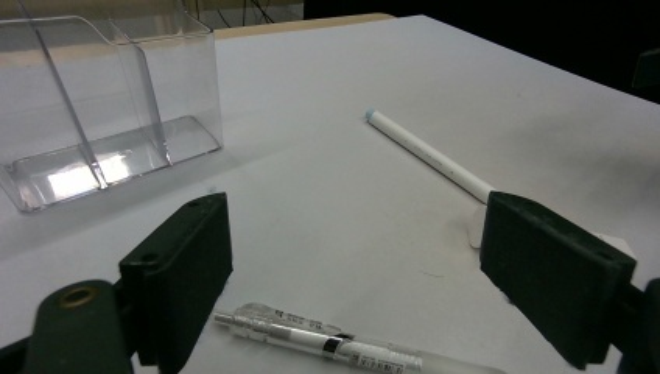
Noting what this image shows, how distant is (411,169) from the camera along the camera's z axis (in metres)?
0.269

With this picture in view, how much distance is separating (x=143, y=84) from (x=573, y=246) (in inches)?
8.48

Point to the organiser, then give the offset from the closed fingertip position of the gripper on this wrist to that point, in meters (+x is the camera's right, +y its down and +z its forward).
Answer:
[100, 100], offset (-0.138, -0.056, 0.073)

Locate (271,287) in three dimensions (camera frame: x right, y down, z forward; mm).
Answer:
(-30, 52, 175)

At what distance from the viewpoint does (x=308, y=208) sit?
0.223 m

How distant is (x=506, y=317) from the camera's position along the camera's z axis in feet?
0.587

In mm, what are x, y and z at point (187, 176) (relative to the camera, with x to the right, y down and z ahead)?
(-97, -7, 231)

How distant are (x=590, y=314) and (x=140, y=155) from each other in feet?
0.782

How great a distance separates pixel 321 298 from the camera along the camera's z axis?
17.4 cm

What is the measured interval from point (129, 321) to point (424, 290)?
157mm

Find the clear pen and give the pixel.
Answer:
(327, 343)

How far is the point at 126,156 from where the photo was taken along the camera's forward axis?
214 millimetres

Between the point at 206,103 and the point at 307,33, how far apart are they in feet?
1.023

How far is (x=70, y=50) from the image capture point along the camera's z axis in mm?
166

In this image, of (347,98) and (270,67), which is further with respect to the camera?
(270,67)

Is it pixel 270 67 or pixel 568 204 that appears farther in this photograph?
pixel 270 67

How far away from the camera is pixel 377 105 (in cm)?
34.5

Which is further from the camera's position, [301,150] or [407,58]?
[407,58]

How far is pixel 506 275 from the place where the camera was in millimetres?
83
